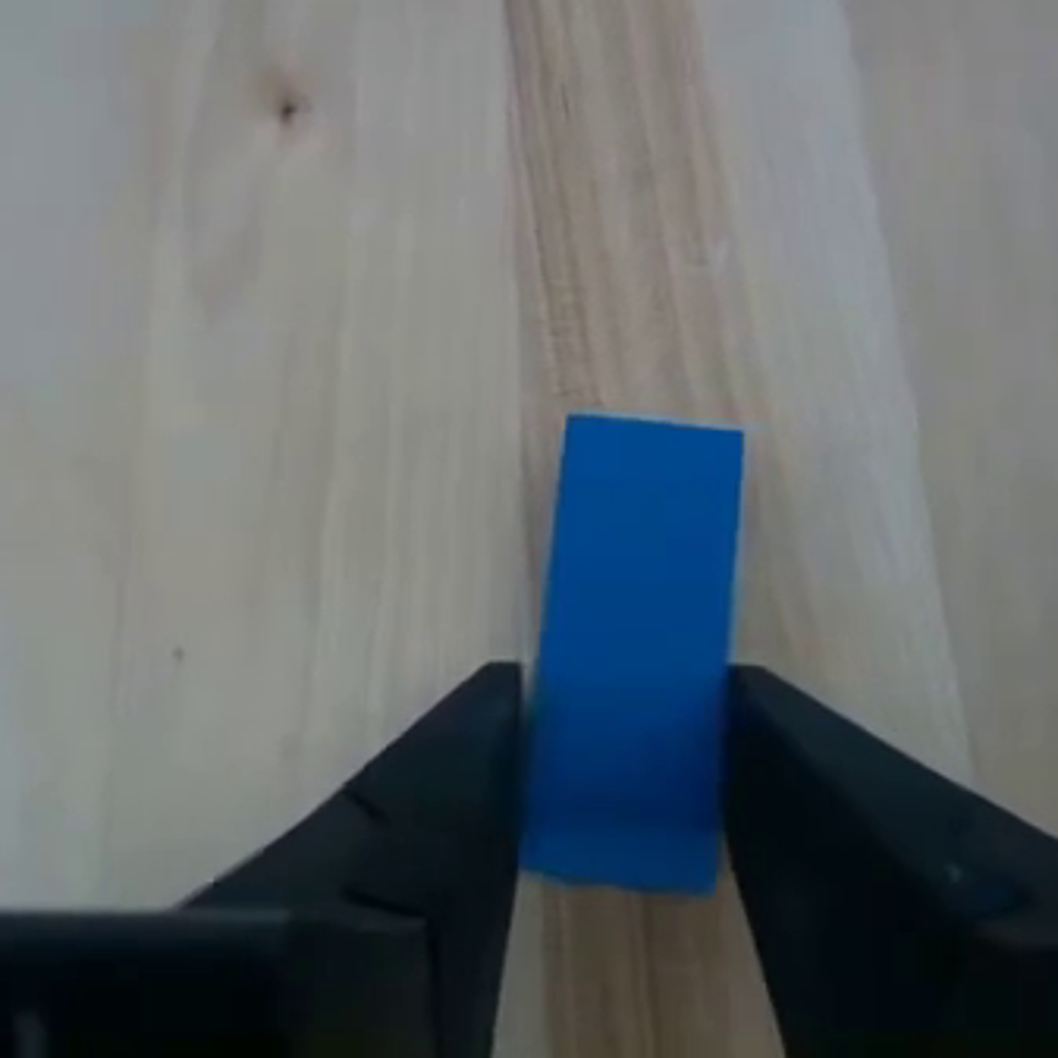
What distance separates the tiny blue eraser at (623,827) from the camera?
around 10.2 cm
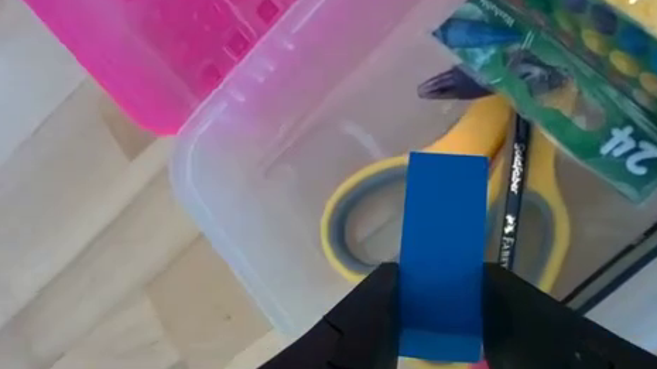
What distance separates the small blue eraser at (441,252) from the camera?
around 10.8 cm
